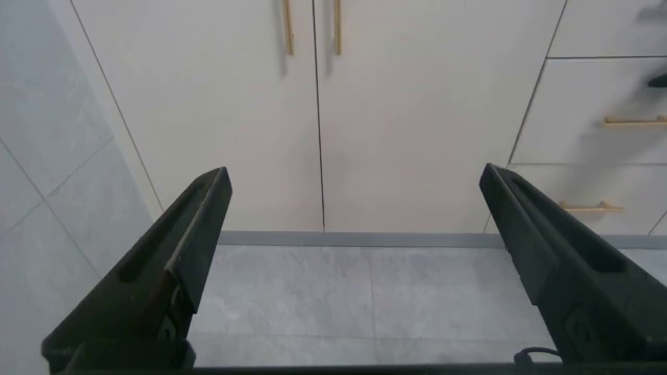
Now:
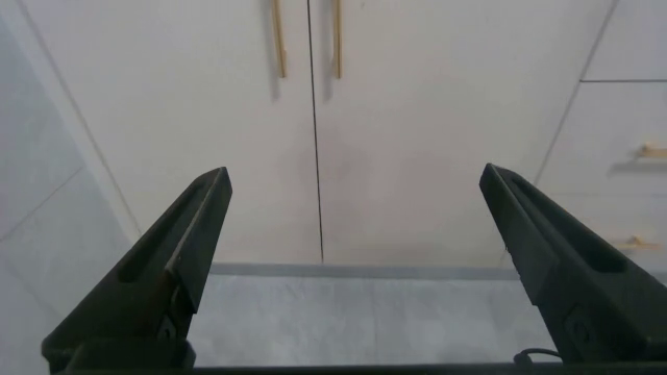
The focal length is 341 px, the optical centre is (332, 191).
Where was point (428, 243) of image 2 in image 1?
[419, 210]
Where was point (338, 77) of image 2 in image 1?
[338, 54]
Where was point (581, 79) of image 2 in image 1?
[547, 56]
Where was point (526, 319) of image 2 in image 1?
[509, 281]
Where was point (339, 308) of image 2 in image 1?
[339, 273]
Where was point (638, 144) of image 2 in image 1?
[600, 116]
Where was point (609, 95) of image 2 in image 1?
[571, 70]
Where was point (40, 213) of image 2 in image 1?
[77, 175]
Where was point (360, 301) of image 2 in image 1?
[358, 267]
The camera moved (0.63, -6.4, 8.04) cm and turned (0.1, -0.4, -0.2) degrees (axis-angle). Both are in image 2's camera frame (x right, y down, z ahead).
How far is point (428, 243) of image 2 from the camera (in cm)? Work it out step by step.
Same point in image 1: (419, 210)
Lens distortion: small
Without the rotation = (419, 210) rotated by (-0.1, 0.4, 0.2) degrees = (421, 211)
Disparity in y = 211 − 243 = -32 px
Pixels from centre = 211 − 191 = 20 px
Depth = (focal length × move down − pixels from centre × move ahead) / disparity = (341 × (-6.4) − 20 × 8.04) / (-32) = (-2182.4 − 160.8) / (-32) = -2343.2 / (-32) = 73.2 cm
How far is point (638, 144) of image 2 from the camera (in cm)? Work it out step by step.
Same point in image 1: (600, 116)
Lens distortion: too large to triangulate
Estimated depth ≈ 56.7 cm
